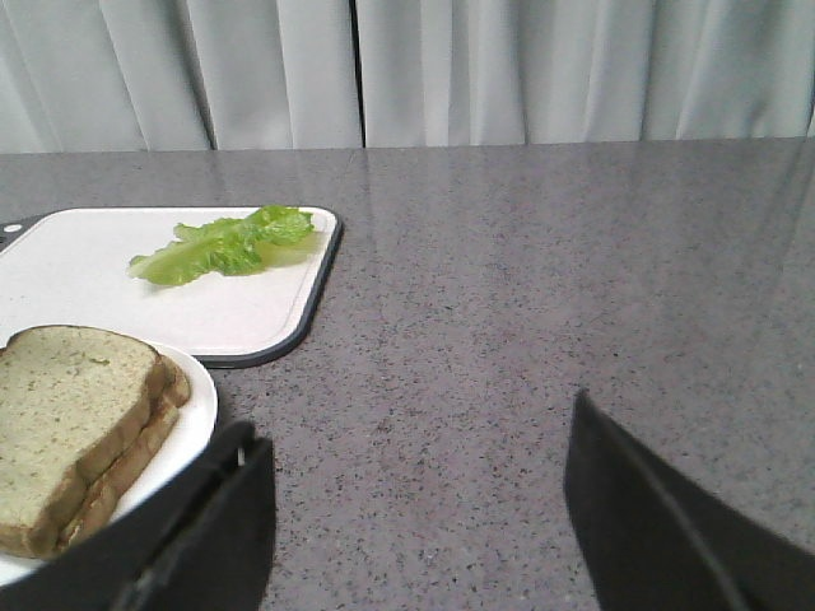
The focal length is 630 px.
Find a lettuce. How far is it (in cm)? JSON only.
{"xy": [231, 247], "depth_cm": 54.1}
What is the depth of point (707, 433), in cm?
36.7
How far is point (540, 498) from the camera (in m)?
0.333
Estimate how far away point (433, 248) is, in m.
0.568
